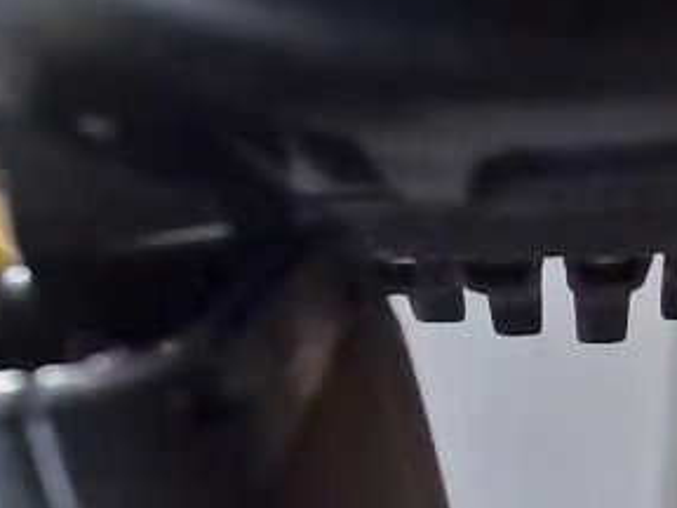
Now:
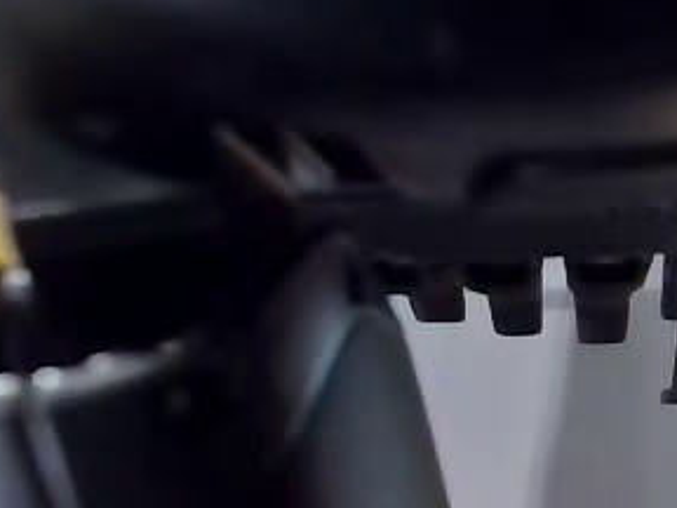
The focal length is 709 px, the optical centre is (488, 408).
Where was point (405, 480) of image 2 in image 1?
on the gripper
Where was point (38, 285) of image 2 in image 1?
on the gripper
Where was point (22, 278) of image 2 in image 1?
on the gripper
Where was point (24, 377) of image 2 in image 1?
on the gripper
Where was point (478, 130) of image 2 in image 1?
on the gripper
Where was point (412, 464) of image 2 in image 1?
on the gripper
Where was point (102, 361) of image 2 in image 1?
on the gripper
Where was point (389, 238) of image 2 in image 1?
on the gripper
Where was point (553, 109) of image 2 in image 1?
on the gripper
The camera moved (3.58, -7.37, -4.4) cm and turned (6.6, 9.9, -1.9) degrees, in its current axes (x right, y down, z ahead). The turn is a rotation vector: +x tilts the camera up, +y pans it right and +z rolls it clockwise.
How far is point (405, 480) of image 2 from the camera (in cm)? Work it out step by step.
Same point in image 1: it moves with the camera, so can't triangulate
Depth ~ 6.5 cm
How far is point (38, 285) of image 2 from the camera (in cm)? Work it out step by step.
Same point in image 1: it moves with the camera, so can't triangulate
Depth ~ 5.3 cm
